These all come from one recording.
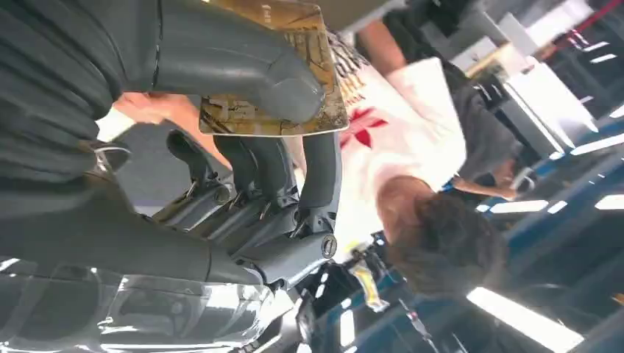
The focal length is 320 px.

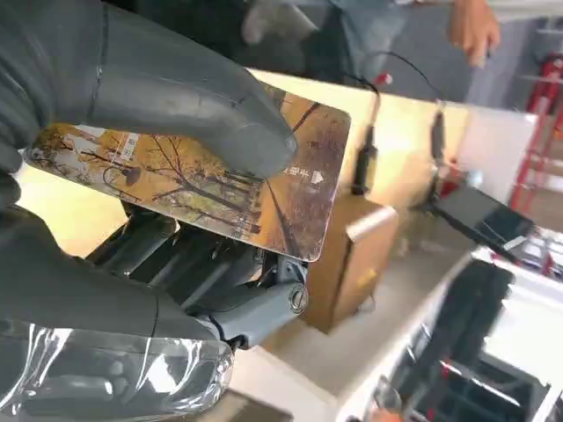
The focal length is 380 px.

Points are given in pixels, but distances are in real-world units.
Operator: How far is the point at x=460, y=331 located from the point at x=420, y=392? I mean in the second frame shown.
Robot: 15.6 cm
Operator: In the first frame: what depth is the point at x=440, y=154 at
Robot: 80.0 cm
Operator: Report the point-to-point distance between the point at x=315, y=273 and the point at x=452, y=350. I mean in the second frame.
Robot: 33.6 cm
